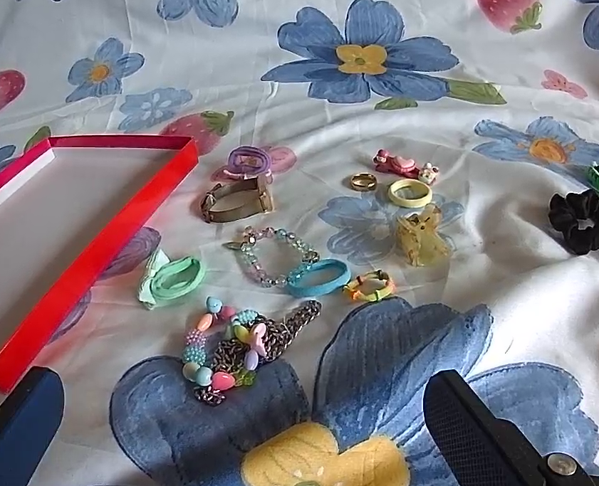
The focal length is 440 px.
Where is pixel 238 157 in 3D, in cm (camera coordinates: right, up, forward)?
(-5.9, 8.5, 42.7)

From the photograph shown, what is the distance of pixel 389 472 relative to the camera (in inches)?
6.70

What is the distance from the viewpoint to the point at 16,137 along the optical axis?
1.961ft

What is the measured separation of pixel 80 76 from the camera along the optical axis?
655 millimetres

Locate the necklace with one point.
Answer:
(231, 339)

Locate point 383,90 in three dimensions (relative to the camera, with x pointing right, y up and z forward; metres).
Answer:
(0.115, 0.201, 0.551)

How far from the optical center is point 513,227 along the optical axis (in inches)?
11.91

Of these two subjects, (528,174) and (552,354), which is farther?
(528,174)

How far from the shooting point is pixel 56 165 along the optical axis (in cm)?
45.4

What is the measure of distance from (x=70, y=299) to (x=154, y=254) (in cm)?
6.7

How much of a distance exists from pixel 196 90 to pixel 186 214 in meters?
0.325

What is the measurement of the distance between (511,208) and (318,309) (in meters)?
0.183

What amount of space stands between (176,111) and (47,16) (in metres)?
0.367

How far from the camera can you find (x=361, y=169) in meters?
0.402

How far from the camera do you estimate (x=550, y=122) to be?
447 millimetres

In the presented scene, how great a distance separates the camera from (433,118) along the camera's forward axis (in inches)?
18.21

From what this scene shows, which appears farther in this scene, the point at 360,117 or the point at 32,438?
the point at 360,117

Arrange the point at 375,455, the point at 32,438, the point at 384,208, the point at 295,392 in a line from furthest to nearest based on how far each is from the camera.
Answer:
the point at 384,208 > the point at 295,392 > the point at 375,455 > the point at 32,438
